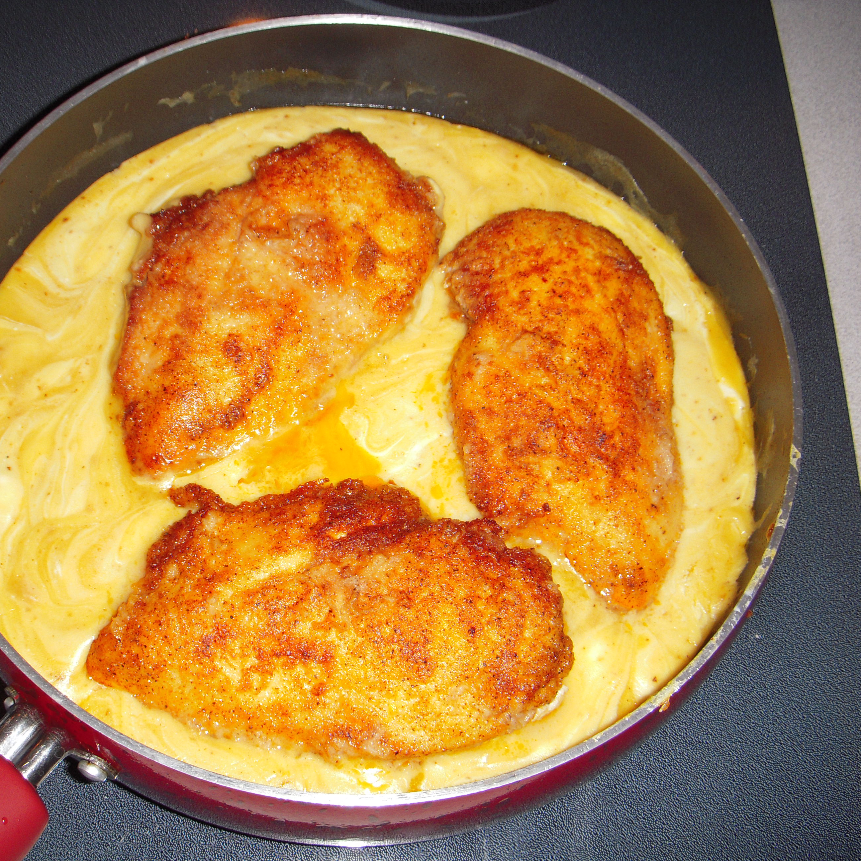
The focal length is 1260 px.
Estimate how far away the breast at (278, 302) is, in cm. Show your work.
Edges: (114, 389), (440, 216)
Real span ≈ 14.2 cm
Span in the image = √((440 - 114)² + (389 - 216)²) = 369 px
Distance from the camera = focal length · real span / span in the image = 1260 · 14.2 / 369 = 48.5 cm
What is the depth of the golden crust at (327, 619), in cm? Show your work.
Edges: (138, 581), (570, 670)
Real span ≈ 14.9 cm
Span in the image = √((570 - 138)² + (670 - 581)²) = 441 px
Distance from the camera = focal length · real span / span in the image = 1260 · 14.9 / 441 = 42.6 cm
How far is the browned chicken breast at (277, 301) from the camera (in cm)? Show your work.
Edges: (113, 380), (435, 207)
Real span ≈ 14.1 cm
Span in the image = √((435 - 113)² + (380 - 207)²) = 366 px
Distance from the camera = focal length · real span / span in the image = 1260 · 14.1 / 366 = 48.5 cm
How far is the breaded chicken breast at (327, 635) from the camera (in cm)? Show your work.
Edges: (140, 580), (571, 665)
Real span ≈ 14.8 cm
Span in the image = √((571 - 140)² + (665 - 580)²) = 439 px
Distance from the camera = focal length · real span / span in the image = 1260 · 14.8 / 439 = 42.5 cm
